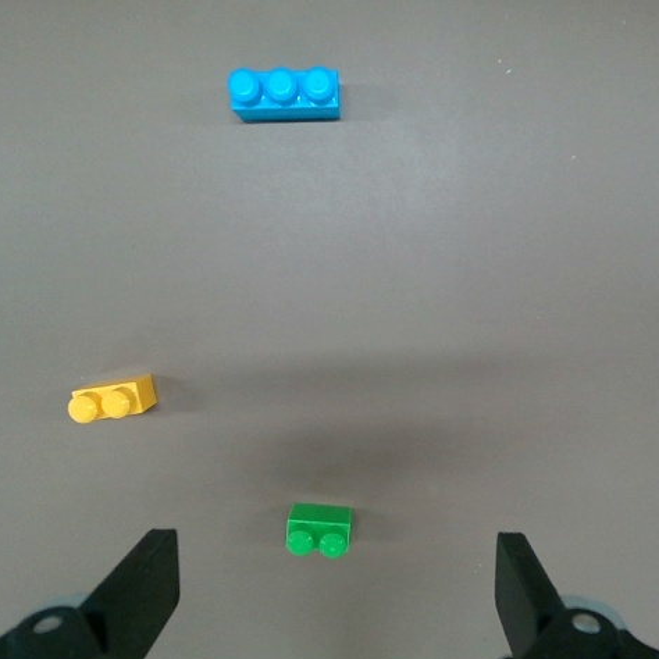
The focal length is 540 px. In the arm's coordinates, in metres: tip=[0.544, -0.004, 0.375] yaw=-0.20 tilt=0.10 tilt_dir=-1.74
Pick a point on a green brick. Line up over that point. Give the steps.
Green brick: pixel (316, 527)
Where the gripper would land: (362, 330)
Error right in the picture ≈ -0.050 m
Error up in the picture ≈ -0.189 m
Picture right, in the arm's axes = (cos(yaw), sin(yaw)) = (cos(-0.20), sin(-0.20)) = (0.980, -0.199)
Picture up, in the arm's axes = (-sin(yaw), cos(yaw)) = (0.199, 0.980)
Move = error right × picture right + error up × picture up = -0.050 × (0.980, -0.199) + (-0.189) × (0.199, 0.980) = (-0.087, -0.175) m
Goal = tip + move = (0.544, -0.004) + (-0.087, -0.175) = (0.457, -0.179) m
Length of the move = √((-0.087)² + (-0.175)²) = 0.195 m
Already lined up (within 0.02 m)? 0.195 ≥ 0.02, so no
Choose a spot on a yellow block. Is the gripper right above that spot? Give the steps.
Yellow block: pixel (124, 396)
Where the gripper would land: (362, 330)
Error right in the picture ≈ -0.222 m
Error up in the picture ≈ -0.049 m
Picture right, in the arm's axes = (cos(yaw), sin(yaw)) = (cos(-0.20), sin(-0.20)) = (0.980, -0.199)
Picture up, in the arm's axes = (-sin(yaw), cos(yaw)) = (0.199, 0.980)
Move = error right × picture right + error up × picture up = -0.222 × (0.980, -0.199) + (-0.049) × (0.199, 0.980) = (-0.227, -0.004) m
Goal = tip + move = (0.544, -0.004) + (-0.227, -0.004) = (0.317, -0.008) m
Length of the move = √((-0.227)² + (-0.004)²) = 0.227 m
Lined up (within 0.02 m)? 0.227 ≥ 0.02, so no
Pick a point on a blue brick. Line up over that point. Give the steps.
Blue brick: pixel (281, 93)
Where the gripper would land: (362, 330)
Error right in the picture ≈ -0.064 m
Error up in the picture ≈ 0.214 m
Picture right, in the arm's axes = (cos(yaw), sin(yaw)) = (cos(-0.20), sin(-0.20)) = (0.980, -0.199)
Picture up, in the arm's axes = (-sin(yaw), cos(yaw)) = (0.199, 0.980)
Move = error right × picture right + error up × picture up = -0.064 × (0.980, -0.199) + 0.214 × (0.199, 0.980) = (-0.020, 0.222) m
Goal = tip + move = (0.544, -0.004) + (-0.020, 0.222) = (0.524, 0.218) m
Length of the move = √((-0.020)² + 0.222²) = 0.223 m
Already lined up (within 0.02 m)? 0.223 ≥ 0.02, so no
